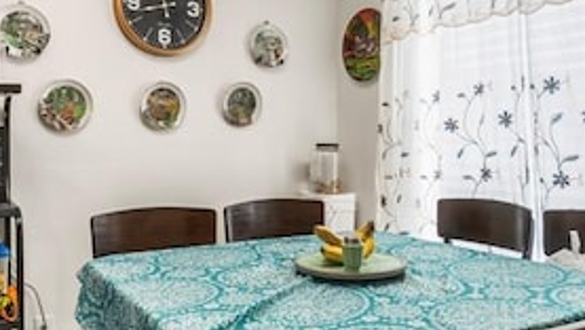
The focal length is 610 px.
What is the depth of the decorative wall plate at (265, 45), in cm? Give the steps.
Opposite edges: (267, 21), (267, 69)
Physical size: about 26.7 cm
Apparent size = 69 - 21 = 48 px
Distance = focal length * physical size / apparent size = 610 * 26.7 / 48 = 339.3 cm
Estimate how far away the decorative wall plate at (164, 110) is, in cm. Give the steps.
Opposite edges: (161, 82), (161, 132)
Physical size: about 25.2 cm
Apparent size = 132 - 82 = 50 px
Distance = focal length * physical size / apparent size = 610 * 25.2 / 50 = 307.4 cm
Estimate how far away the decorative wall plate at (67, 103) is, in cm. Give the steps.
Opposite edges: (36, 106), (92, 106)
Physical size: about 26.1 cm
Apparent size = 92 - 36 = 56 px
Distance = focal length * physical size / apparent size = 610 * 26.1 / 56 = 284.3 cm
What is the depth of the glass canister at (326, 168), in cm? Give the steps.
Opposite edges: (324, 142), (324, 193)
Physical size: about 28.8 cm
Apparent size = 193 - 142 = 51 px
Distance = focal length * physical size / apparent size = 610 * 28.8 / 51 = 344.5 cm
